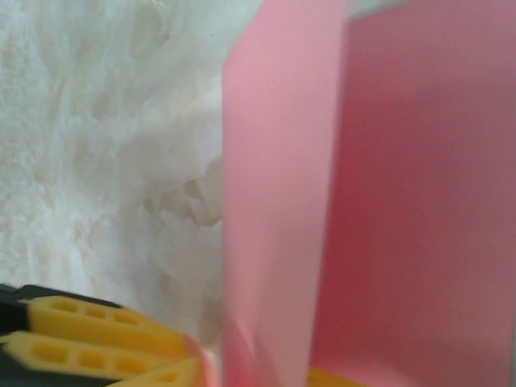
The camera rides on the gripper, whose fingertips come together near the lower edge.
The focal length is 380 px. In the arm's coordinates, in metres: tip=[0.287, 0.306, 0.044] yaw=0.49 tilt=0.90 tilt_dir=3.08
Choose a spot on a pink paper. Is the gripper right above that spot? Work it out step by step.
Pink paper: at (415, 322)
Going straight down, the gripper lands at: (315, 345)
Error right in the picture ≈ 0.030 m
Error up in the picture ≈ 0.012 m
Picture right, in the arm's axes = (cos(yaw), sin(yaw)) = (cos(0.49), sin(0.49)) = (0.882, 0.471)
Picture up, in the arm's axes = (-sin(yaw), cos(yaw)) = (-0.471, 0.882)
Move = error right × picture right + error up × picture up = 0.030 × (0.882, 0.471) + 0.012 × (-0.471, 0.882) = (0.021, 0.025) m
Target = tip + move = (0.287, 0.306) + (0.021, 0.025) = (0.308, 0.331) m
Length of the move = √(0.021² + 0.025²) = 0.033 m
Lined up (within 0.02 m)? 0.033 ≥ 0.02, so no
